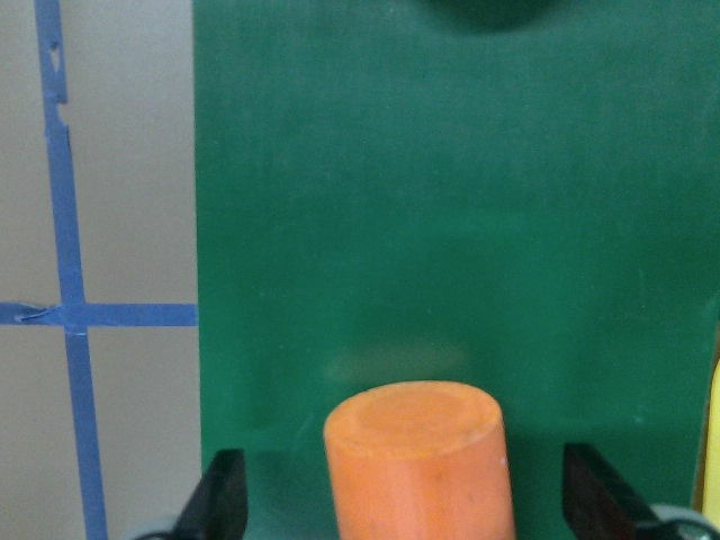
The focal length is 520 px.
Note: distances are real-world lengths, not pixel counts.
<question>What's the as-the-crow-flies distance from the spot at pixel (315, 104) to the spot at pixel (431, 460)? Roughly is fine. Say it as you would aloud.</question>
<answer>Ninety-six millimetres.</answer>
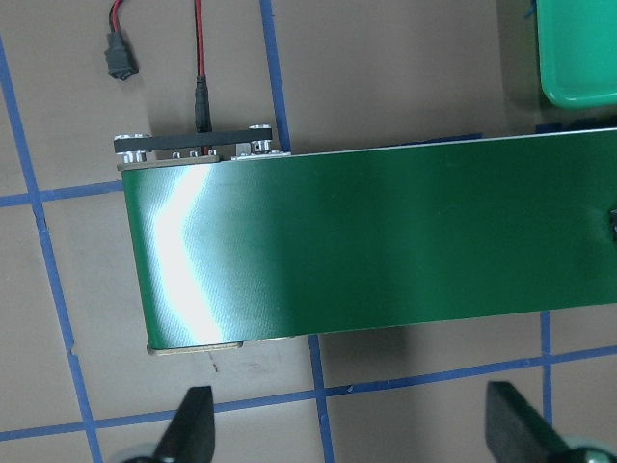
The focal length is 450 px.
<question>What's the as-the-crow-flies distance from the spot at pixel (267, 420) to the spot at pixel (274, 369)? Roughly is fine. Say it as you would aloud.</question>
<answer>Fifty-seven millimetres.</answer>
